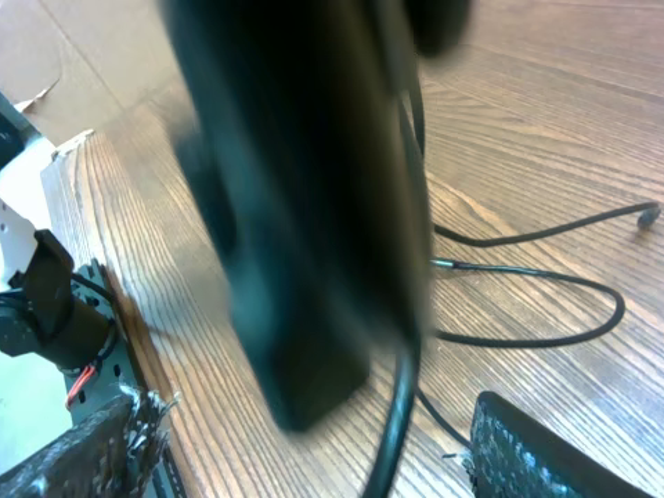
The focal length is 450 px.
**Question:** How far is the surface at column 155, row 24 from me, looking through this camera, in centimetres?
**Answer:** 85.7cm

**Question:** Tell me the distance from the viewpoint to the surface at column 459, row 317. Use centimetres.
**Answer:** 38.1cm

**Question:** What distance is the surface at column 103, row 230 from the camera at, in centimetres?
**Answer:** 64.1cm

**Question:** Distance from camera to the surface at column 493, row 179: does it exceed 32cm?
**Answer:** yes

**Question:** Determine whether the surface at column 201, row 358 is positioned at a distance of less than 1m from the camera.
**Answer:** yes

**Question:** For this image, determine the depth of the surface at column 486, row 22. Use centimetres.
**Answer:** 65.3cm

